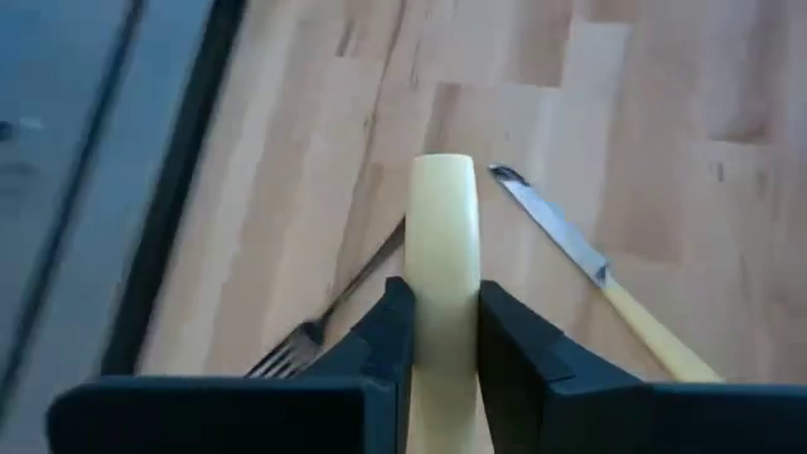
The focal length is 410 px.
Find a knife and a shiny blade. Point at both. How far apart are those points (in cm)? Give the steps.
Knife: at (679, 360), depth ~ 24.4 cm
Shiny blade: at (568, 237), depth ~ 27.4 cm
Offset across the image ~ 9.2 cm
Depth offset = 27.4 - 24.4 = 3.0 cm
Straight-line distance = sqrt(offset across the image**2 + depth offset**2) = sqrt(9.2**2 + 3.0**2) = 9.7 cm
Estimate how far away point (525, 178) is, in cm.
28.9
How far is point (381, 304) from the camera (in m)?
0.087
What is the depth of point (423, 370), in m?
0.102
